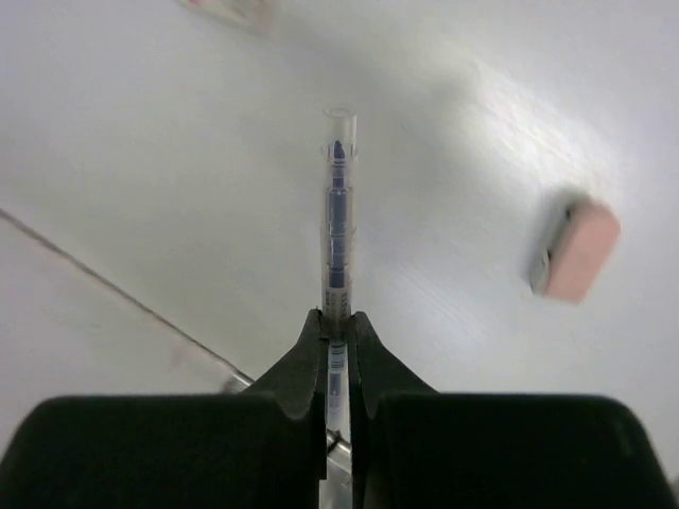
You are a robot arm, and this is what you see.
Question: I'm trying to figure out how much farther back the pink eraser at pixel [574, 249] is than the dark blue core at pixel [337, 228]. Any idea? Reply in plain English.
Answer: Roughly 113 mm.

Question: I'm trying to figure out how much farther back the spot at pixel [120, 94] is than the spot at pixel [444, 493]. Any idea? Reply in plain English.
Answer: Roughly 250 mm.

Question: Give the depth of the spot at pixel [633, 247] relative to the camera. Reply in plain English.
Answer: Around 254 mm.

Question: How far is it from the dark blue core at pixel [337, 228] over to the pink eraser at pixel [574, 249]? Reply in plain English.
Answer: Estimated: 170 mm.

Question: depth from camera for the spot at pixel [122, 86]
Reply in plain English.
Answer: 284 mm.

Question: distance from camera to the spot at pixel [576, 278]? Reply in plain English.
Answer: I'd estimate 235 mm.

Question: What is the depth value of the spot at pixel [484, 304]? Reply in plain English.
Answer: About 287 mm from the camera.

